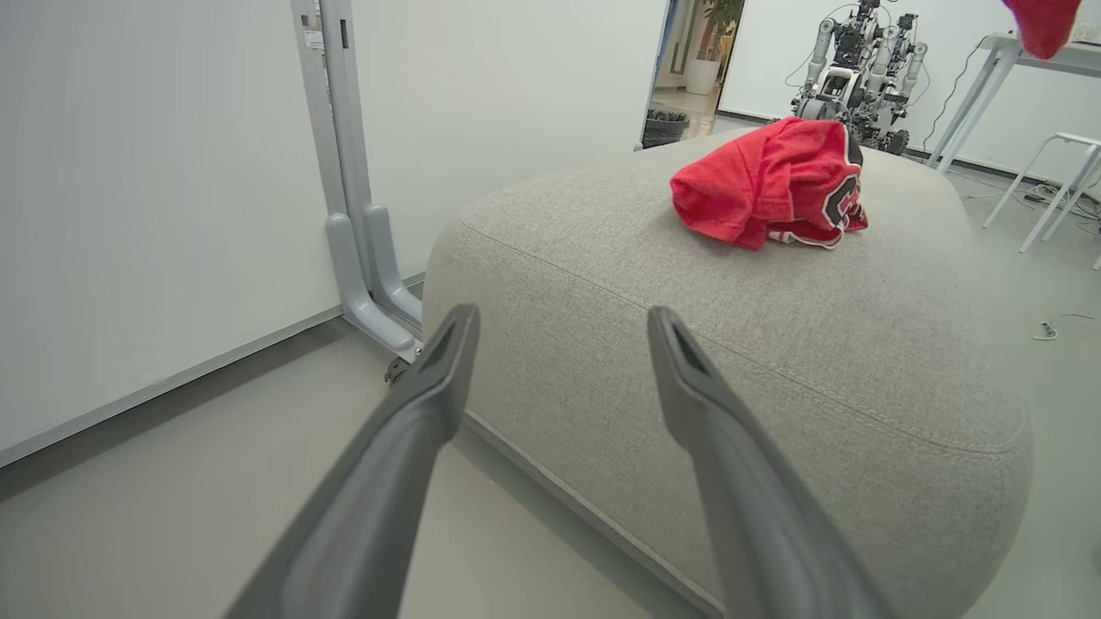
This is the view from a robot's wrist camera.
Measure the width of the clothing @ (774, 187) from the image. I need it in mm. 94 mm.
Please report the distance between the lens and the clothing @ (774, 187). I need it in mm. 320 mm.
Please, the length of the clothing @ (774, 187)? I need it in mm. 153 mm.
